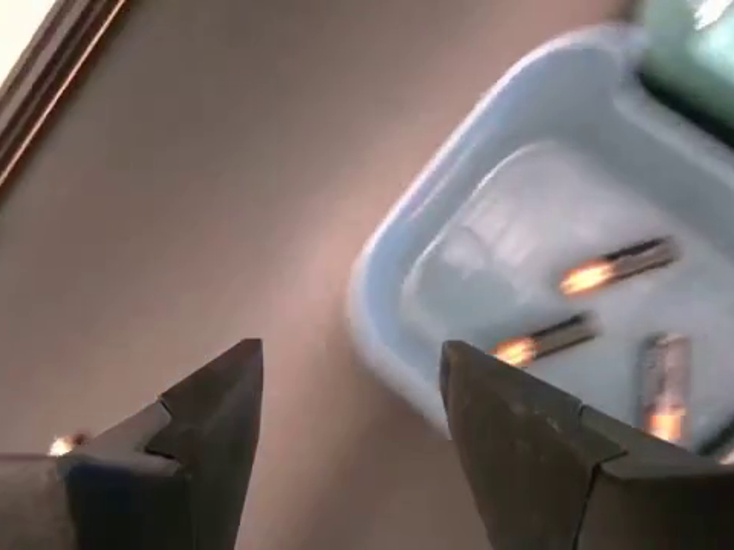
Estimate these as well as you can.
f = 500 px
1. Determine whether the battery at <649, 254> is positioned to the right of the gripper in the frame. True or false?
true
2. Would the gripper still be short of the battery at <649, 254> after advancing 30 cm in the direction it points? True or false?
false
